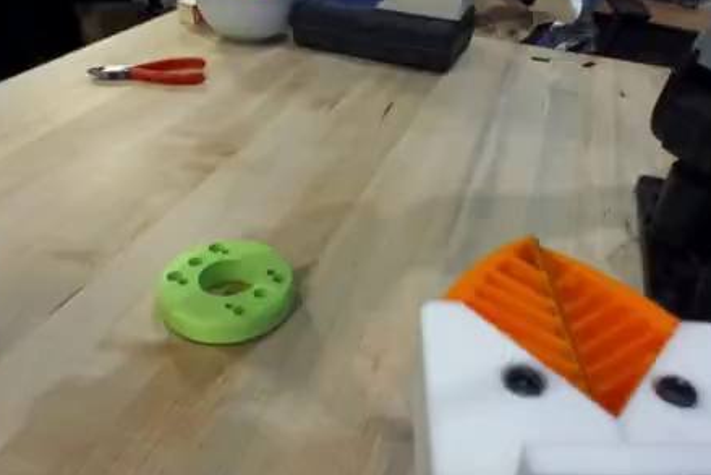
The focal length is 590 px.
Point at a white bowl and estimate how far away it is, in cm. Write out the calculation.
Position in the image: (243, 4)
Edges: (196, 5), (292, 5)
Span in pixels = 292 - 196 = 96 px
Actual span ≈ 12.8 cm
Distance from the camera = focal length * actual span / span in pixels = 590 * 12.8 / 96 = 78.7 cm
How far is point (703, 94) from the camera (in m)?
0.404
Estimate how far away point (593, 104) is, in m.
0.745
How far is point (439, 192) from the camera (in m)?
0.546
